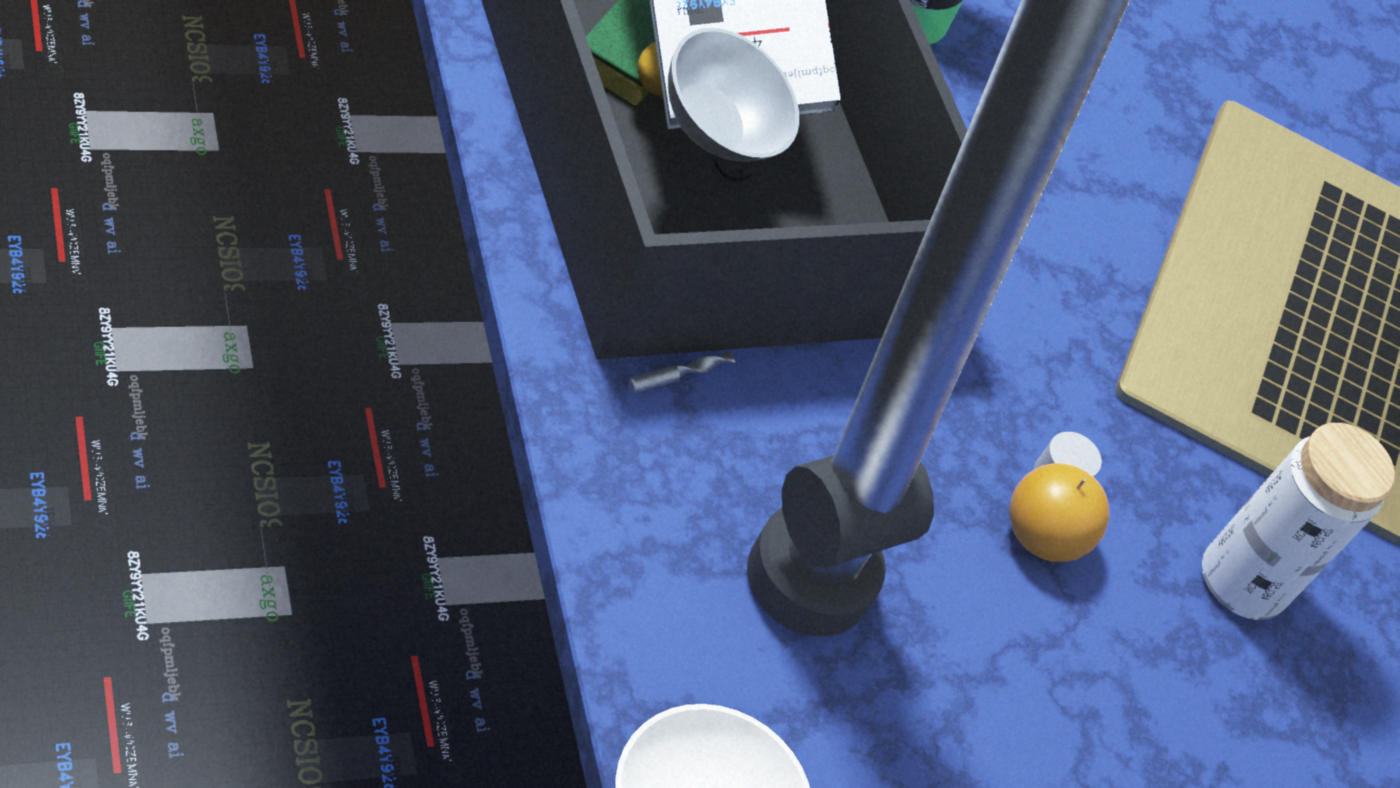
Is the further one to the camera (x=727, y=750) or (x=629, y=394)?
(x=629, y=394)

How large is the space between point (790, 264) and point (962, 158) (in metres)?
0.315

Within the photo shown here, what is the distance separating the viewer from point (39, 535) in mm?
2351

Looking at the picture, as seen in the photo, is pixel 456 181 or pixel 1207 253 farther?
pixel 1207 253

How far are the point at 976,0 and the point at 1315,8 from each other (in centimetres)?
32.3

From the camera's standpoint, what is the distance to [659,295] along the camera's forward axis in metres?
1.490

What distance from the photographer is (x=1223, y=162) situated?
180.6 cm

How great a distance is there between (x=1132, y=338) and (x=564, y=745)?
36.33 inches

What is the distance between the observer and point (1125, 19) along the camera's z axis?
189.0 centimetres

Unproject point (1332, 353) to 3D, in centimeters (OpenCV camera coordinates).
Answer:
(46.4, -3.0, 171.9)

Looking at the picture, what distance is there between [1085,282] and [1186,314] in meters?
0.076

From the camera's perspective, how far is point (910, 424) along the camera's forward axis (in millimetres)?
1319

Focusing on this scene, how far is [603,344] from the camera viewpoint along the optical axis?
4.986 feet

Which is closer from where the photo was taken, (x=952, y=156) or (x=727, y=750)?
(x=727, y=750)

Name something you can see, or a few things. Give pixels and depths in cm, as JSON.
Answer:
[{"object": "bowl", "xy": [731, 96], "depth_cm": 158.9}]

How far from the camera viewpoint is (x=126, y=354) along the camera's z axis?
2.505 m

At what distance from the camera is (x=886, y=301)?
157.7cm

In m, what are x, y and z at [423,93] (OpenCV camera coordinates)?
(-0.336, -0.365, 2.844)
